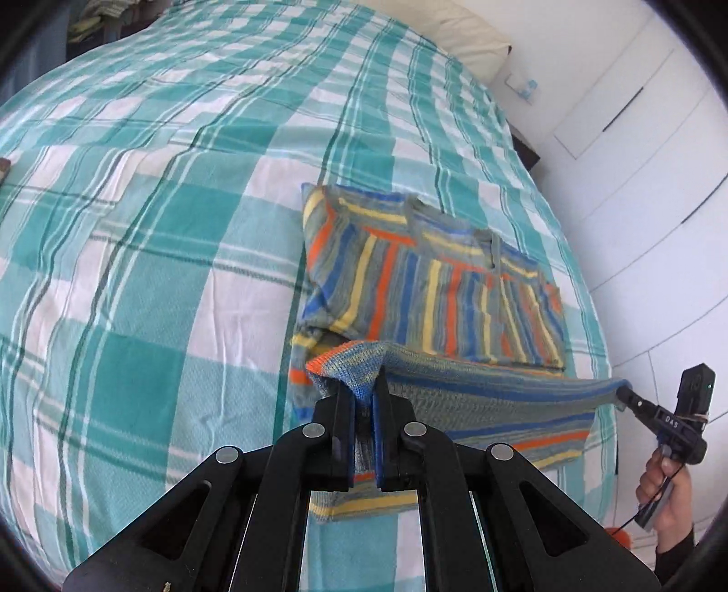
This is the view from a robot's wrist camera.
I'd like the distance from the camera to the point at 263,353.
[A] 10.4 centimeters
[B] 5.3 centimeters
[C] 2.7 centimeters
[D] 20.3 centimeters
D
From the camera's viewpoint, is the point at 457,309 closer in than the point at 195,386?
[A] No
[B] Yes
A
From where this photo was taken, how far away is the point at 293,496?
[A] 5.2 centimeters
[B] 3.3 centimeters
[C] 2.0 centimeters
[D] 8.4 centimeters
A
Determine whether the point at 560,320 or the point at 496,188 is closer to the camera.
[A] the point at 496,188
[B] the point at 560,320
B
What's the depth of the point at 436,172 in this frame?
[A] 23.1 centimeters
[B] 41.1 centimeters
B
Measure how far the point at 457,309 and the point at 496,188 are from each other.
[A] 62.8 centimeters
[B] 112.7 centimeters
[C] 19.5 centimeters
[D] 35.0 centimeters
D
